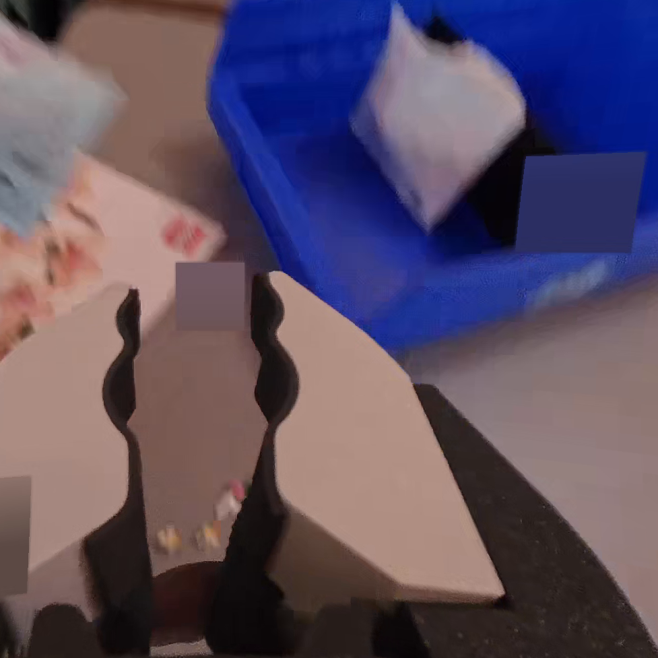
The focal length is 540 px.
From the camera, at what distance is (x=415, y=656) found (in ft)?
0.20

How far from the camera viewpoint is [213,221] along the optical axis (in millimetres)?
345

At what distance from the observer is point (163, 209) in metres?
0.34

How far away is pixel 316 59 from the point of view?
14.16 inches

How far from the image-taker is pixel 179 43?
0.44 metres

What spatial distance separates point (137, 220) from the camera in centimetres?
33.1

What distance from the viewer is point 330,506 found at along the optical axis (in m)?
0.07

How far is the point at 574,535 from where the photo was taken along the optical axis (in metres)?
0.08

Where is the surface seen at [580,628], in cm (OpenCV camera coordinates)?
(2.6, 3.3, 6.7)

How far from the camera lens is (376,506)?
0.248ft

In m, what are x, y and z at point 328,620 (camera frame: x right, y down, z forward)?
(-0.001, 0.032, 0.060)
